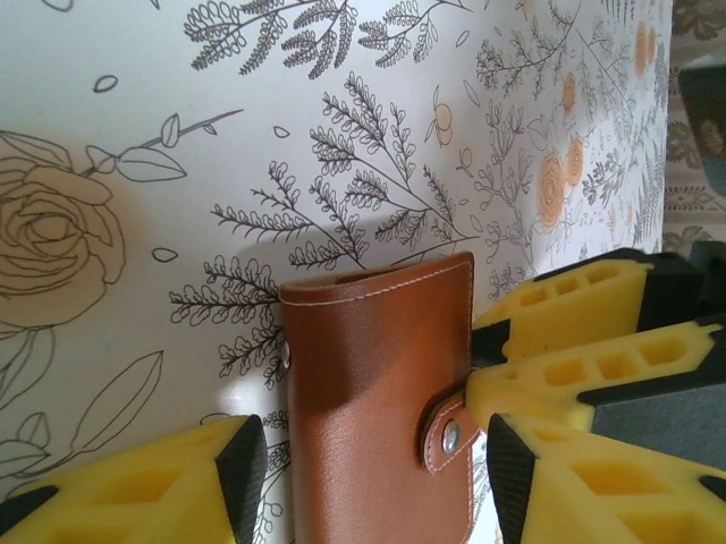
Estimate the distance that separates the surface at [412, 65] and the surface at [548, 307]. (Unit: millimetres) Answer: Approximately 90 millimetres.
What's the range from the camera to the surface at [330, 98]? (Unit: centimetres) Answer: The camera is 10.9 centimetres from the surface at [330, 98].
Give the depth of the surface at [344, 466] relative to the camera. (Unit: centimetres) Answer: The camera is 10.2 centimetres from the surface at [344, 466].
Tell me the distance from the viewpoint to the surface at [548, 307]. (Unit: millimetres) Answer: Approximately 148 millimetres.
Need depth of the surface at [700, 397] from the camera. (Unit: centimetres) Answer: About 9.5 centimetres.
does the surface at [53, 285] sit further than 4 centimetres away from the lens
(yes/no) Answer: Yes.
